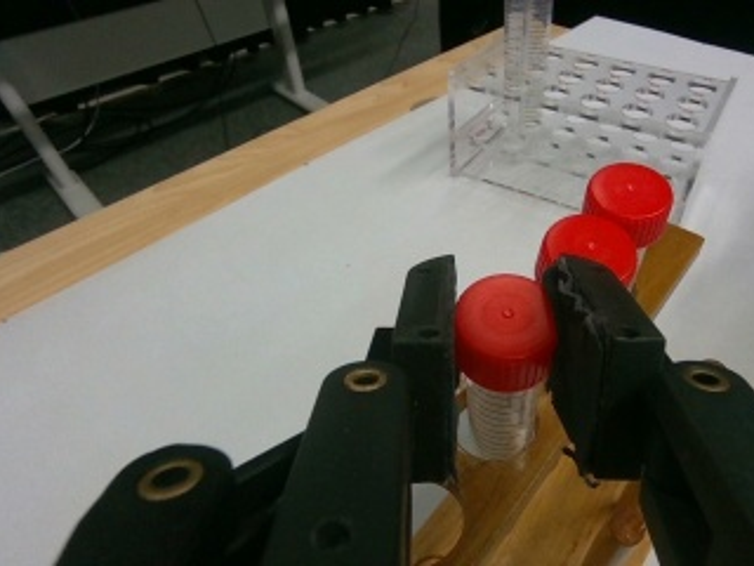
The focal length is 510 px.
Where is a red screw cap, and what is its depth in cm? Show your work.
Location: (587, 237)
Edge pixels: (544, 246), (636, 251)
Span in pixels = √((636 - 544)² + (251 - 246)²) = 92 px
True span ≈ 1.7 cm
Distance from the camera = focal length · true span / span in pixels = 510 · 1.7 / 92 = 9.4 cm
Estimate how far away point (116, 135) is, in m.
1.636
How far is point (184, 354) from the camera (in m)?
0.255
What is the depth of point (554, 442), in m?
0.121
